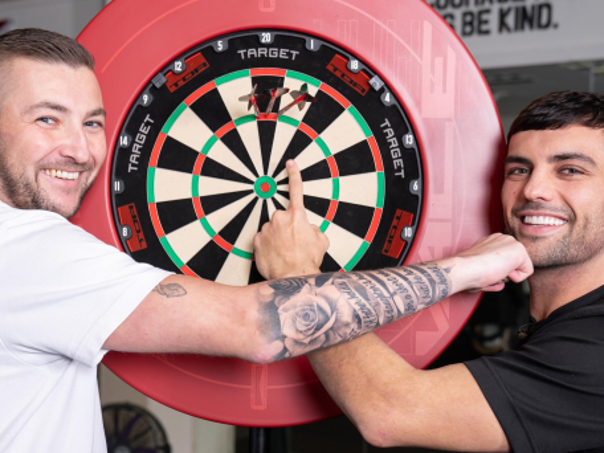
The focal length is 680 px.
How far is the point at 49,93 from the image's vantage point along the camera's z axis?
109cm

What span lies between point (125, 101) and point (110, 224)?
21cm

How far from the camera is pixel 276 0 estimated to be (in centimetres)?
113

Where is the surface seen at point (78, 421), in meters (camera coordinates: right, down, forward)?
(-0.35, 0.30, 1.05)

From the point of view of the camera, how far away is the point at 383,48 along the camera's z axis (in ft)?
3.68

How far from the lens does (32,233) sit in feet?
3.25

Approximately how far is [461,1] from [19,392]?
3265 millimetres

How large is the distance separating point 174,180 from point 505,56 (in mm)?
2827

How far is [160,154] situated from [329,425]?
3.15m

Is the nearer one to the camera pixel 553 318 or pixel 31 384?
pixel 31 384

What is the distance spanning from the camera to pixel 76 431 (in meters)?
1.04

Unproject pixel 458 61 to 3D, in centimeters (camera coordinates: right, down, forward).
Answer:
(25, -26, 111)

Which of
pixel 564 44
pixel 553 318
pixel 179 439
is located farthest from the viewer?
pixel 179 439

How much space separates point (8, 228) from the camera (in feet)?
3.27

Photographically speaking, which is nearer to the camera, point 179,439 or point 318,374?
point 318,374

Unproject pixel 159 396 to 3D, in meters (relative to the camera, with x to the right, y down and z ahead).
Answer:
(-0.24, 0.28, 1.12)

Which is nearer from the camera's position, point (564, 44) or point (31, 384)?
point (31, 384)

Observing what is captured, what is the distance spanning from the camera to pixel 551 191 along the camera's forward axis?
1.15m

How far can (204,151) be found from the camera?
116 centimetres

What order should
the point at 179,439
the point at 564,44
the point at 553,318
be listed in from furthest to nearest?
the point at 179,439 > the point at 564,44 > the point at 553,318

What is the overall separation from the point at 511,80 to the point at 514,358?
2922 millimetres

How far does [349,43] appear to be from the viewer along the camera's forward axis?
3.70 ft

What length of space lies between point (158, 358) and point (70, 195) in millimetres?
307
